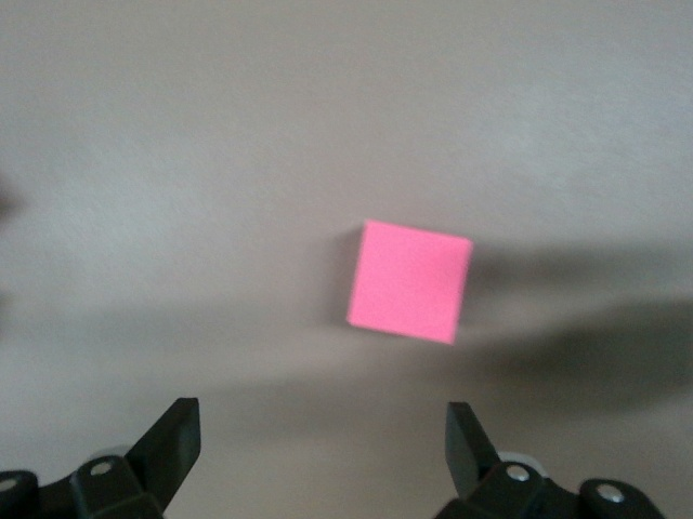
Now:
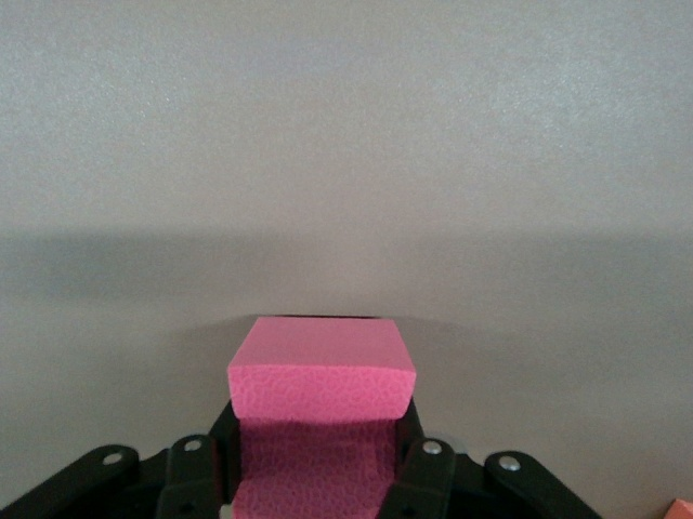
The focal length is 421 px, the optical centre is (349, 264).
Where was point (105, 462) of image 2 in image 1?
on the gripper
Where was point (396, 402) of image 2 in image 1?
moved
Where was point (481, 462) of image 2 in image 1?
on the gripper
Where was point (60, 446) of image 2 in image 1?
out of view
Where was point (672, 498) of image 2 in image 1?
out of view
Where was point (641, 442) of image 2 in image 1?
out of view
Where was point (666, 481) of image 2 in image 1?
out of view
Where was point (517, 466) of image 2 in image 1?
on the gripper
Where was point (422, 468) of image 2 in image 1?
on the gripper
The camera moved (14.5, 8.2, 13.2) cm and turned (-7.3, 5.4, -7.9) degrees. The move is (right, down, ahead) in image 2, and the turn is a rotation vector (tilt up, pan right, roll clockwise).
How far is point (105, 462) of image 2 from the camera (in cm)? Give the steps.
Match in image 1: it moves with the camera, so can't triangulate
Depth ≈ 10.4 cm
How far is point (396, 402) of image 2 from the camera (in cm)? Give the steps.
Match in image 1: it moved, so can't triangulate
Depth ≈ 13.2 cm
